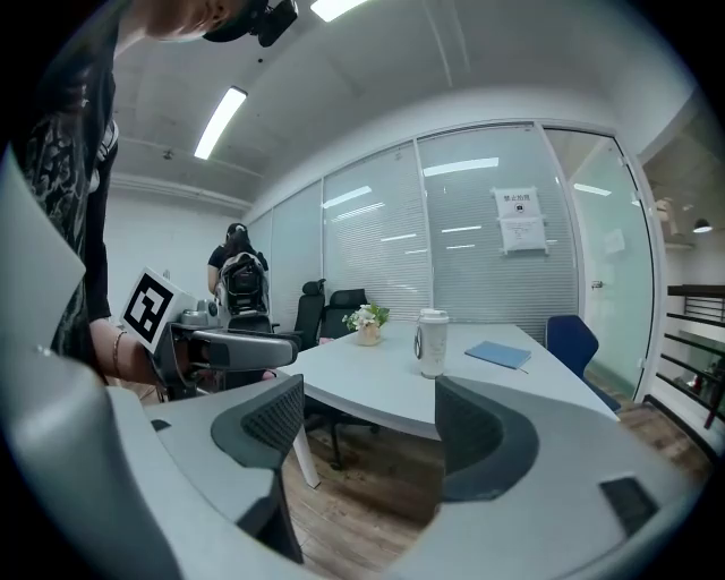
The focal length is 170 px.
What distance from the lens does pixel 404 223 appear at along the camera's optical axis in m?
1.357

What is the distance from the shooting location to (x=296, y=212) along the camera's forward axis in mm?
2092

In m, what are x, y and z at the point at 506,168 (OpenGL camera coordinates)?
(1.082, 0.955, -0.911)

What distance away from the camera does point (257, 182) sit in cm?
277.4

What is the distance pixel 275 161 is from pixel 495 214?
11.324 ft

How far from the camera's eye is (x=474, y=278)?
43.79 inches

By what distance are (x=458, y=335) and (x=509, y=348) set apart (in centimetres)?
31.7

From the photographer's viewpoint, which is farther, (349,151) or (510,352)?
(349,151)

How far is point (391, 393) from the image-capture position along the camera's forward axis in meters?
0.412

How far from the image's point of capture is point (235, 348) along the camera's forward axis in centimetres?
12.1

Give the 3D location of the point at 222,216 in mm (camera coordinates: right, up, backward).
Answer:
(-2952, 1569, -2763)

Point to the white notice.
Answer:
(522, 222)

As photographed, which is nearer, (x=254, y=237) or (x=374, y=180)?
(x=374, y=180)

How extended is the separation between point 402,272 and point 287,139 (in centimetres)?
320.3

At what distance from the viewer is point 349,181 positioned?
1645 millimetres

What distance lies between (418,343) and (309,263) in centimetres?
174.8

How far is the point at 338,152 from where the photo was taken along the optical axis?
1713 millimetres

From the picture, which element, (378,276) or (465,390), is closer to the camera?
(465,390)
